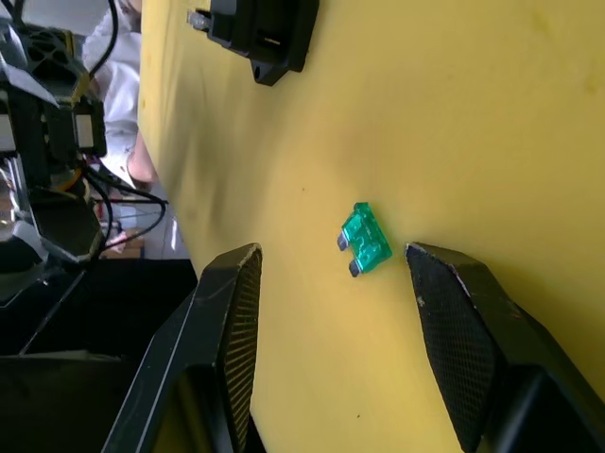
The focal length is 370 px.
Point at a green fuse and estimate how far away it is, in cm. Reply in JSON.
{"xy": [366, 240], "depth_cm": 11.0}
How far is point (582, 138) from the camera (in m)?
0.065
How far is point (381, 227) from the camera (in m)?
0.110
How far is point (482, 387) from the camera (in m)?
0.061
